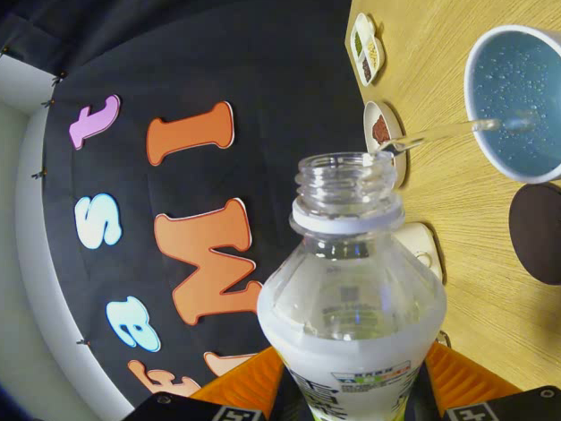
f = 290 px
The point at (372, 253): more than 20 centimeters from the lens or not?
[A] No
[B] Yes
A
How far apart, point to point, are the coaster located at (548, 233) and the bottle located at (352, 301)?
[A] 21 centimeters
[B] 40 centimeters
A
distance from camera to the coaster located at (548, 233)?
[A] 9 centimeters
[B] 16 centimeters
B
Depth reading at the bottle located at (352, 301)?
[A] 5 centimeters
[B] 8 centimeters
B
